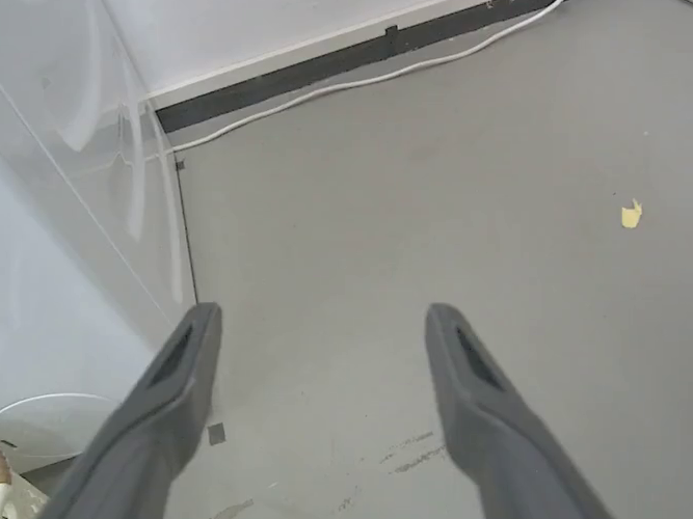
Could you estimate how far the point at [513, 506] is from the camera in centimetres? No need to be exact. Digits only.
Answer:
7
What is the distance between the camera and the point at [405, 210] in centimetres? No need to be exact. Digits only.
Answer:
64
The point at [513, 506] is how far from the point at [198, 102] in centimetres? No need to be exact. Digits only.
Answer:
84
Need the camera-distance difference: the point at [528, 248] minus the point at [686, 330]. (in centimetres) No need to be exact. Digits only.
Answer:
9
Guess how far the point at [255, 189] is from the lens. (in centimetres) No need to be exact. Digits only.
Answer:
71
How far off is the point at [198, 102] from whoever took this picture in centimetres? No need to be exact. Digits only.
Answer:
82
